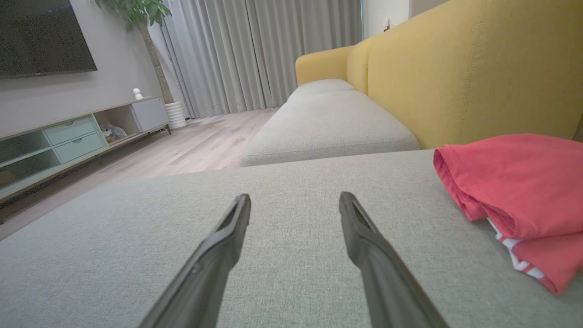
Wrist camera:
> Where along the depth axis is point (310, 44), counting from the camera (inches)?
128.1 inches.
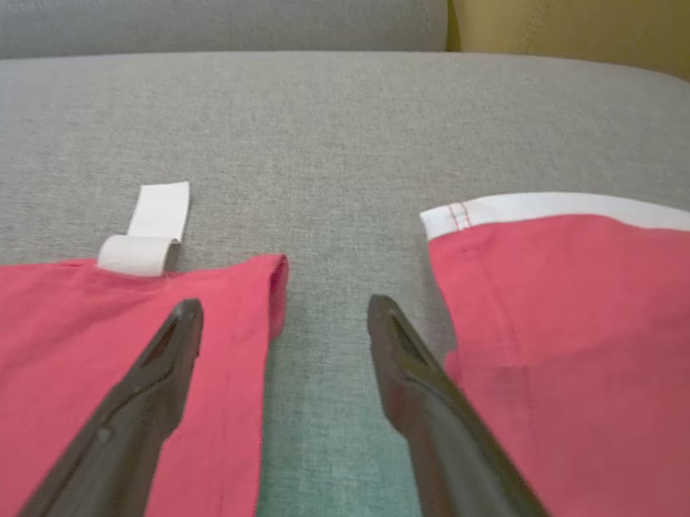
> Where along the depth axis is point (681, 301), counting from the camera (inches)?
5.2 inches.
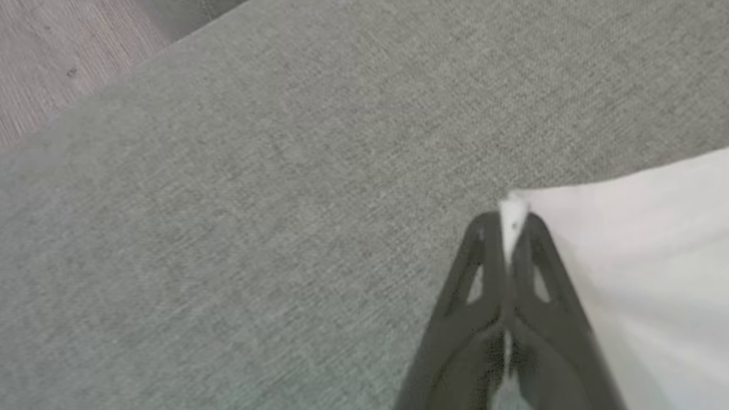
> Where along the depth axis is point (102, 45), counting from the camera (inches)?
26.9 inches.
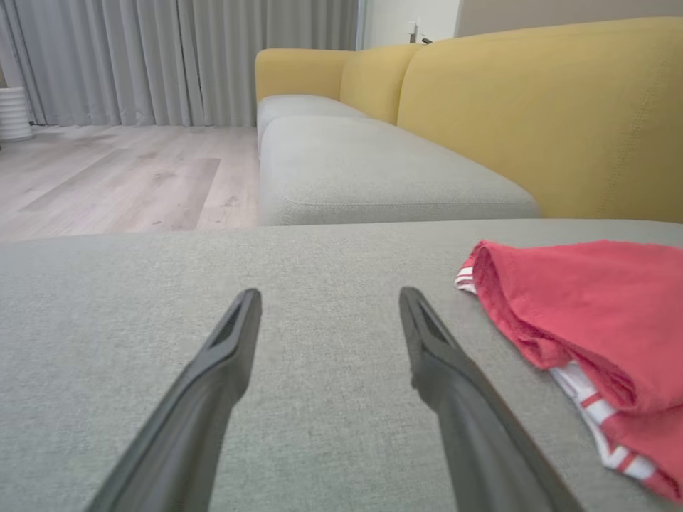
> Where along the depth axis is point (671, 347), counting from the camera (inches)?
7.8 inches.
